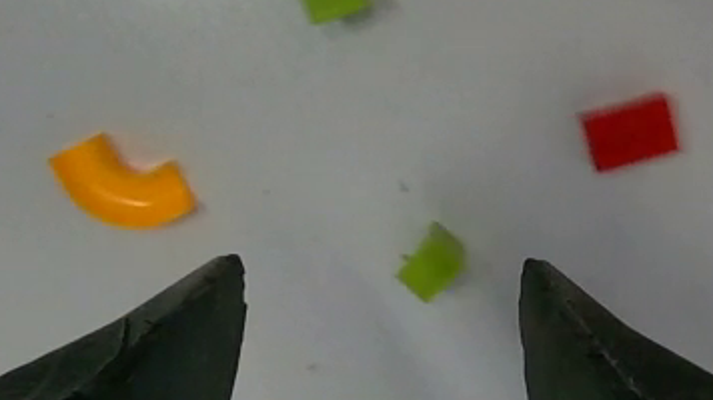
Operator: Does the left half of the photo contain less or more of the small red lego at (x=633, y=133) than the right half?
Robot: less
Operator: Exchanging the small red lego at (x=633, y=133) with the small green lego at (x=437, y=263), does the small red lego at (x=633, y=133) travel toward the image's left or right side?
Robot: left
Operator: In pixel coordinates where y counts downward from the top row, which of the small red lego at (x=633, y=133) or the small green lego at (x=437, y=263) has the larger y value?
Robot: the small green lego
